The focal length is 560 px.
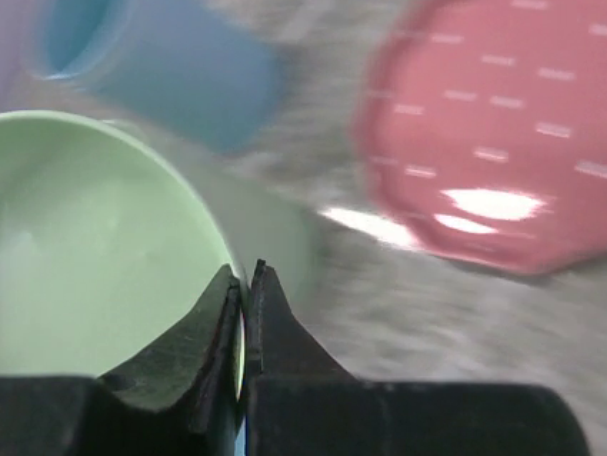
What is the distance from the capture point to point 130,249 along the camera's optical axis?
0.511ft

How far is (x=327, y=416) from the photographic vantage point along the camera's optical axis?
0.107 ft

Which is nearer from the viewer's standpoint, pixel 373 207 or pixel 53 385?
pixel 53 385

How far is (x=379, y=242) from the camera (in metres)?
0.372

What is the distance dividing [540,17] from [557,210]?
11.7 centimetres

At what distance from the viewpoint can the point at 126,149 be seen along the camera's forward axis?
0.463 ft

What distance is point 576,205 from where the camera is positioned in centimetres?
30.2

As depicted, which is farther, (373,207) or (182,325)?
(373,207)

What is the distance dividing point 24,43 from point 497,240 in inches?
27.61

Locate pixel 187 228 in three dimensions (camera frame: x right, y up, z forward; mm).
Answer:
(-31, 0, 150)

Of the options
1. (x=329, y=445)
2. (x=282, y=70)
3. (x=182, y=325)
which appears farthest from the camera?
(x=282, y=70)

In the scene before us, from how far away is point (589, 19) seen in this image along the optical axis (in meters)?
0.316

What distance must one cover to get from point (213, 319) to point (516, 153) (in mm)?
268

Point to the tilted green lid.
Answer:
(29, 253)

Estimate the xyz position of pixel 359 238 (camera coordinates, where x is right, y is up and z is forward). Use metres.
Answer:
(0.037, -0.006, 0.381)

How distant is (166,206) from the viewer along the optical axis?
15.1cm

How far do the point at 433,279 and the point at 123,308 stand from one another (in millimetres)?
228

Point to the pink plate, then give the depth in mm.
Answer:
(543, 103), 321 mm

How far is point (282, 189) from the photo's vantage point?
427 millimetres
